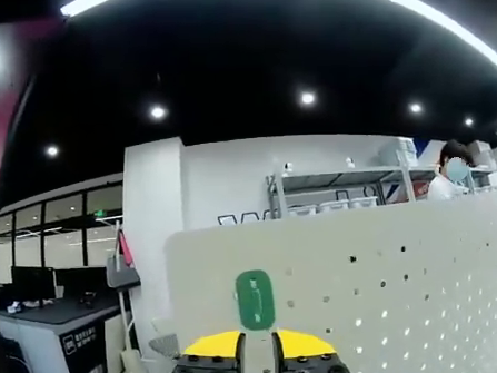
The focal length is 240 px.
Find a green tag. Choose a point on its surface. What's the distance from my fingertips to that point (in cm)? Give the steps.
Where the fingertips would meet: at (249, 312), depth: about 12.4 cm
Green tag: at (254, 287), depth: about 16.2 cm
Ahead = object depth - fingertip depth = 16.2 - 12.4 = 3.8 cm
Right of the fingertips: about 0.3 cm
Down from the fingertips: about -0.4 cm
Straight-line distance = sqrt(ahead^2 + right^2 + down^2) = sqrt(3.8^2 + 0.3^2 + (-0.4)^2) = 3.8 cm
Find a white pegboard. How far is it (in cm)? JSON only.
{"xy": [424, 293], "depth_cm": 16.6}
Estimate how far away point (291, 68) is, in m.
2.190
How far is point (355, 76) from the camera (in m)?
2.261
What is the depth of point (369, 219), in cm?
17.3
